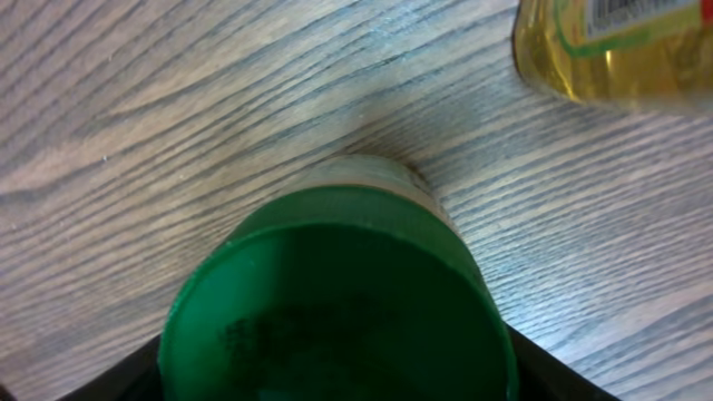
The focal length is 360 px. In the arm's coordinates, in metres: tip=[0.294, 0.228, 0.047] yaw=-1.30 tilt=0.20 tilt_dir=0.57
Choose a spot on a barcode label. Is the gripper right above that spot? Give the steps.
Barcode label: at (603, 22)
Where the gripper would land: (362, 251)
Offset right in the picture ≈ 0.054 m
Offset up in the picture ≈ 0.076 m
Picture right, in the arm's axes = (cos(yaw), sin(yaw)) = (cos(-1.30), sin(-1.30)) = (0.267, -0.964)
Picture up, in the arm's axes = (-sin(yaw), cos(yaw)) = (0.964, 0.267)
Move = offset right * picture right + offset up * picture up = 0.054 * (0.267, -0.964) + 0.076 * (0.964, 0.267) = (0.088, -0.032) m
Goal = tip + move = (0.294, 0.228) + (0.088, -0.032) = (0.382, 0.196) m
Length of the move = sqrt(0.088^2 + (-0.032)^2) = 0.094 m
Lined up (within 0.02 m)? 0.094 >= 0.02, so no
